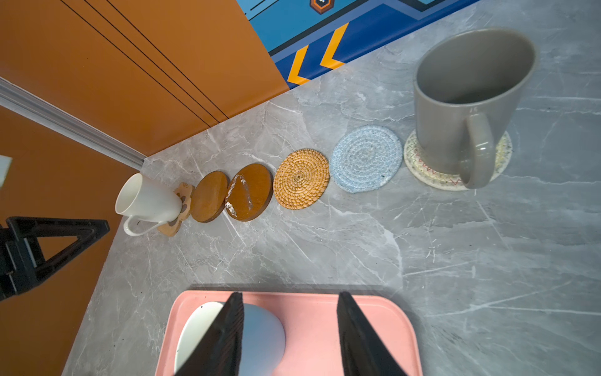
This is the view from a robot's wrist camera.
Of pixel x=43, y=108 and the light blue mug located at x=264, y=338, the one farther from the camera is pixel x=43, y=108.
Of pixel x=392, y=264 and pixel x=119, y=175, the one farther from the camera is pixel x=119, y=175.
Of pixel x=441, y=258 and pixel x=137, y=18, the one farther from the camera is pixel x=137, y=18.
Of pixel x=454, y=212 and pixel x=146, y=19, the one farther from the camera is pixel x=146, y=19.
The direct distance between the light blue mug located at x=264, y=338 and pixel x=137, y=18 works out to 54.2 cm.
